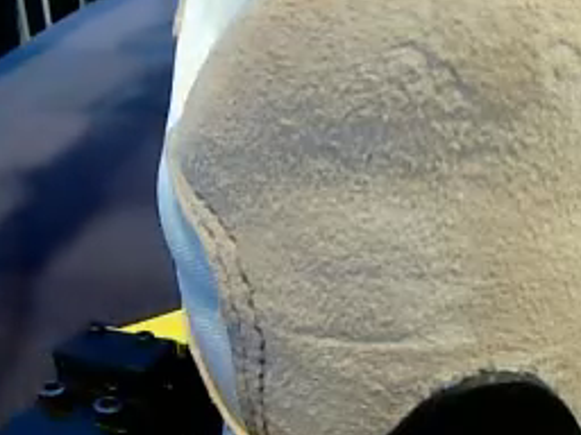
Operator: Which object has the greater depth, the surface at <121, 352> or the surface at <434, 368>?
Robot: the surface at <121, 352>
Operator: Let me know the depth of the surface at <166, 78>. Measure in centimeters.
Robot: roughly 32 cm
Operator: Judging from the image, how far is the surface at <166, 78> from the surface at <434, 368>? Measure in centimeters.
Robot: roughly 30 cm
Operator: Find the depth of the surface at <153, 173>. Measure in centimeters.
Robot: roughly 22 cm
